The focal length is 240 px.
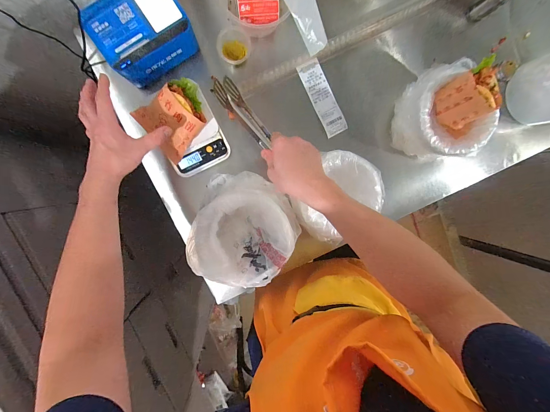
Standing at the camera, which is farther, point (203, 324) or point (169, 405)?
point (203, 324)

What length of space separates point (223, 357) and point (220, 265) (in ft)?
3.252

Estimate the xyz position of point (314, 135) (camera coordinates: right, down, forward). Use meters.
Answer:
(0.096, -0.172, 0.588)

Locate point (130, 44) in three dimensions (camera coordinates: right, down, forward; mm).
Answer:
(-263, -294, 435)

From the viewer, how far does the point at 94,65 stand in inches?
20.55

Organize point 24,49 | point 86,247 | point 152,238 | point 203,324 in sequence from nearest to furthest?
point 86,247
point 24,49
point 152,238
point 203,324

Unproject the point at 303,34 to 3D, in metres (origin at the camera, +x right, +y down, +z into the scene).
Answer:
(0.059, -0.354, 0.496)

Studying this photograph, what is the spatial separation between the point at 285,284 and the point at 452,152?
0.488 meters

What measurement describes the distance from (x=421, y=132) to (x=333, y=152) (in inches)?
8.01

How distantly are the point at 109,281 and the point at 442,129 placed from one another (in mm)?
721

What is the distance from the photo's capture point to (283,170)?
0.350 metres

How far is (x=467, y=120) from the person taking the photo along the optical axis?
51.1 centimetres

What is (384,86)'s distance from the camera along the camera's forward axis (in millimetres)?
588

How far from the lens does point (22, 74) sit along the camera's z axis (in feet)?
1.919

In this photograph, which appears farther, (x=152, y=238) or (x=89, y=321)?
(x=152, y=238)

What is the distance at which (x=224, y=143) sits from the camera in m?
0.545

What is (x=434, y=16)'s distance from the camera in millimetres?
578

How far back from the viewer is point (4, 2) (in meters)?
0.432

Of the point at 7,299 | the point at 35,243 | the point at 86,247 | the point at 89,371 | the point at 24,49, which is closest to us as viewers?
the point at 89,371

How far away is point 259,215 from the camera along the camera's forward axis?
0.499m

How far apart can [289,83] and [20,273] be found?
631 millimetres

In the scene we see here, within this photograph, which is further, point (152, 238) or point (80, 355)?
point (152, 238)

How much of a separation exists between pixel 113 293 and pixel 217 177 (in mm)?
297
